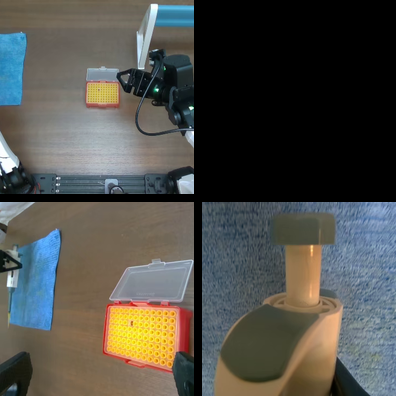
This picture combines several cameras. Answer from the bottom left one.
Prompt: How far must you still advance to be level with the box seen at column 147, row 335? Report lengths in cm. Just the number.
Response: 12.5

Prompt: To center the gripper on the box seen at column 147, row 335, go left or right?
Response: right

